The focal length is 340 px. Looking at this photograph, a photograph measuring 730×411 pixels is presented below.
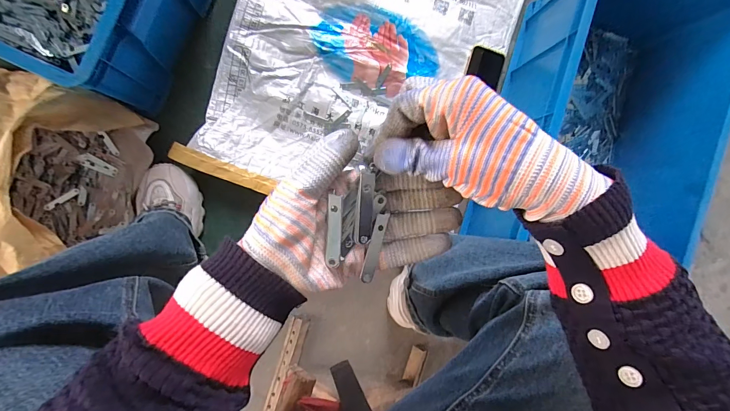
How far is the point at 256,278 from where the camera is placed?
205 millimetres

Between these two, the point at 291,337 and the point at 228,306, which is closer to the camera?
the point at 228,306

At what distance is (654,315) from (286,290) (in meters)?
0.206

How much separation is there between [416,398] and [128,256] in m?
0.367

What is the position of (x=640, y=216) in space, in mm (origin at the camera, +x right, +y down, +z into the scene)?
(519, 21, 647)

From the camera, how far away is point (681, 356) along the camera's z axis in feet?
0.601

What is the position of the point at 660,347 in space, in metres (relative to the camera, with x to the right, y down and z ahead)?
(0.158, 0.076, 0.183)

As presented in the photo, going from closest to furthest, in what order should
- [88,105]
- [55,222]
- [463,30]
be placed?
[88,105], [55,222], [463,30]

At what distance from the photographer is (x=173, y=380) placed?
0.616ft

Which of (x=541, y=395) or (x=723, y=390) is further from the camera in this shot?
(x=541, y=395)

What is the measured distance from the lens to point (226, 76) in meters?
0.633

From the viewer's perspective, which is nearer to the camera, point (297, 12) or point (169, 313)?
point (169, 313)

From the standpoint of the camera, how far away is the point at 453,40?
0.696 metres

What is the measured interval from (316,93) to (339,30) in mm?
135

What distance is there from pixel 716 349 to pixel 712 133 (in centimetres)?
56.1

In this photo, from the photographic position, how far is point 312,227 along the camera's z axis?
210 millimetres

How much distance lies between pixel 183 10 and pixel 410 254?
22.73 inches

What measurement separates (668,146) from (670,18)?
259 millimetres

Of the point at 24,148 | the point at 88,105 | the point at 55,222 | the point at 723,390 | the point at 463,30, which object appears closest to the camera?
the point at 723,390

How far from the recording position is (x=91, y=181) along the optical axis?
2.027ft

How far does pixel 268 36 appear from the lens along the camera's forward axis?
64.6cm

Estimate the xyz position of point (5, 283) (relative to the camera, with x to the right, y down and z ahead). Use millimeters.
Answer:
(-275, 60, 262)

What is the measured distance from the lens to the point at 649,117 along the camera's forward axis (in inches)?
26.43
